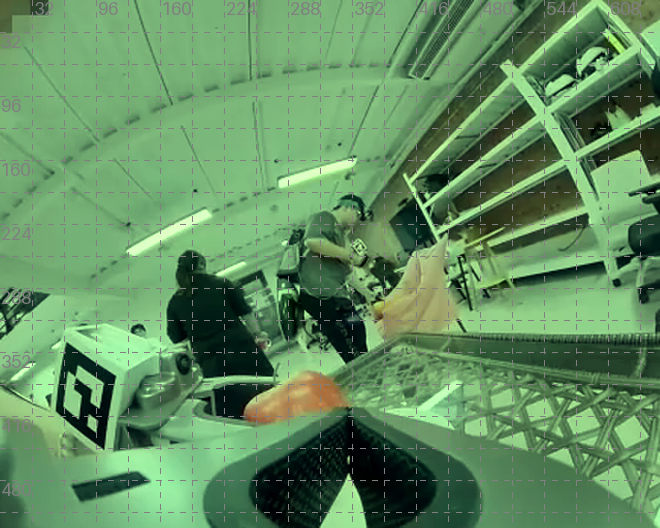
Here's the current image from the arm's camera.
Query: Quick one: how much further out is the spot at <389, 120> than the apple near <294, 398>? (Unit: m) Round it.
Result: 3.2
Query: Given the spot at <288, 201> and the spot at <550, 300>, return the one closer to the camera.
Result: spot at <550, 300>
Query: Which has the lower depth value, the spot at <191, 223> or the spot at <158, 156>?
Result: spot at <158, 156>
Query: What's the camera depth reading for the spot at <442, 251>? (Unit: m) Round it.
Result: 1.5
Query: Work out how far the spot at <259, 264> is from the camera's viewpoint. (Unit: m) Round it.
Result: 5.3
